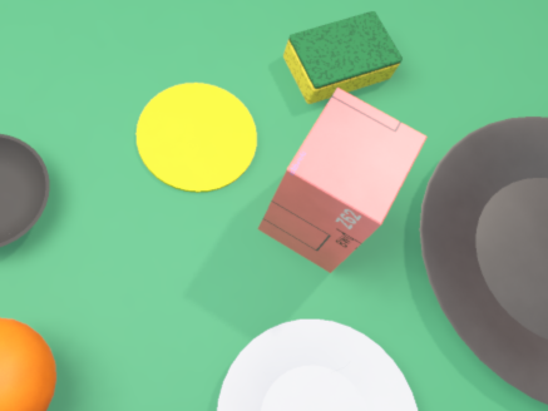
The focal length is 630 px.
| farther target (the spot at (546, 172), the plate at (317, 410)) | the spot at (546, 172) |
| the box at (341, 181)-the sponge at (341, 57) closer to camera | the box |
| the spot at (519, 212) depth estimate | 55.8 centimeters |
